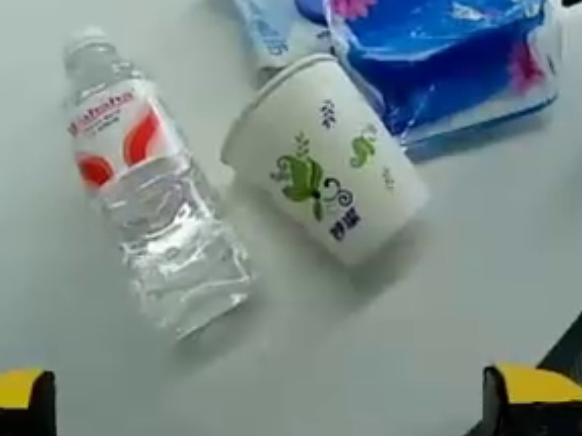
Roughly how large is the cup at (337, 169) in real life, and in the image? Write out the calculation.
Physical span ≈ 8.3 cm
Opposite edges: (259, 91), (398, 230)
Apparent span = sqrt((398 - 259)^2 + (230 - 91)^2) = 197 px
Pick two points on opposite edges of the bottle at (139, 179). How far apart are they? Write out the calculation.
Physical span ≈ 4.6 cm
Opposite edges: (98, 202), (189, 154)
Apparent span = sqrt((189 - 98)^2 + (202 - 154)^2) = 103 px
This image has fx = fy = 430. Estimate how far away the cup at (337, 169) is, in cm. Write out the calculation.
Depth = focal length * physical span / apparent span = 430 * 8.3 / 197 = 18.1 cm
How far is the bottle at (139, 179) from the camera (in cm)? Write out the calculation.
Depth = focal length * physical span / apparent span = 430 * 4.6 / 103 = 19.2 cm
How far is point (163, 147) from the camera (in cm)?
18.3
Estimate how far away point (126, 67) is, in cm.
20.3
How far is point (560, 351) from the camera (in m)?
0.192
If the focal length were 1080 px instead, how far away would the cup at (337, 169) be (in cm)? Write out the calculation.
Depth = focal length * physical span / apparent span = 1080 * 8.3 / 197 = 45.5 cm
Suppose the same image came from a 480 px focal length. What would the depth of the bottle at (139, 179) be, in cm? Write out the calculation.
Depth = focal length * physical span / apparent span = 480 * 4.6 / 103 = 21.4 cm
